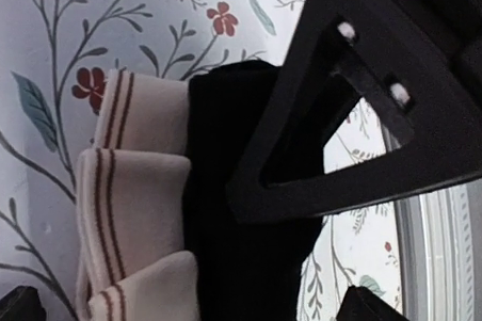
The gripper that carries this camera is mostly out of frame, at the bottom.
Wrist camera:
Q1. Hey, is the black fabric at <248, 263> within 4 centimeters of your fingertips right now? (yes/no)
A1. Yes

